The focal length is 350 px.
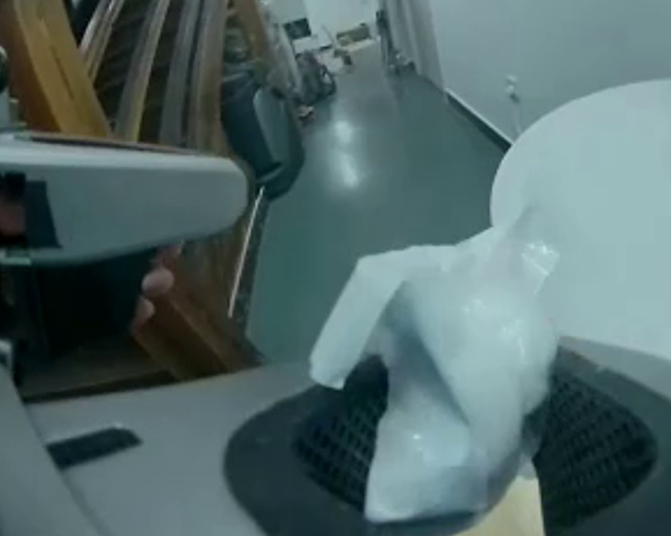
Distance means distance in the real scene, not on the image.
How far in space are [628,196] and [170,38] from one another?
1.48 m

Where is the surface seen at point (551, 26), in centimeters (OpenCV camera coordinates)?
(64.5, -75.8, 78.4)

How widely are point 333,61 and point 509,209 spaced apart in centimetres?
444.8

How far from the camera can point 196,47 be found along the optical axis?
1440 millimetres

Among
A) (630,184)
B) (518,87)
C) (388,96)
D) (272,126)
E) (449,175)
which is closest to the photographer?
(630,184)

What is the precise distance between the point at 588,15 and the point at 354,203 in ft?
4.48

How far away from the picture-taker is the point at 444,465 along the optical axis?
9.0 centimetres

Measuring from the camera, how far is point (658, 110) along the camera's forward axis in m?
0.26

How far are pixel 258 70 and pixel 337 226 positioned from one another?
1.00 metres

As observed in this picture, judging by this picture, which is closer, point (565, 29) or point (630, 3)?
point (630, 3)

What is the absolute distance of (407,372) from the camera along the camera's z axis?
0.10 meters

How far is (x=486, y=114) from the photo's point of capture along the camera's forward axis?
5.626 feet

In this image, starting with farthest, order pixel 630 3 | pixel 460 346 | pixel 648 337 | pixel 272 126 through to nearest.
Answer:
pixel 272 126 → pixel 630 3 → pixel 648 337 → pixel 460 346

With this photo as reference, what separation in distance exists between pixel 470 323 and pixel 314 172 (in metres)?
2.20

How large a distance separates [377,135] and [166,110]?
155.4cm

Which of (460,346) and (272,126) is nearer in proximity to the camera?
(460,346)

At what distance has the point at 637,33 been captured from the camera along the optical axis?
467mm

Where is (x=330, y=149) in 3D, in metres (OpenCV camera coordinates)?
(-0.060, -0.793, 2.385)

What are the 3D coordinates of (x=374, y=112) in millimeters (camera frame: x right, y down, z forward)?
(263, -1234, 2672)

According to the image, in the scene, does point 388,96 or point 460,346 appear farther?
point 388,96

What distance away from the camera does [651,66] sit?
1.551 feet

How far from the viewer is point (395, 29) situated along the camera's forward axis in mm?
3239

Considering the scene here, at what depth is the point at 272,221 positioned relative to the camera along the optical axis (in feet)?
6.33
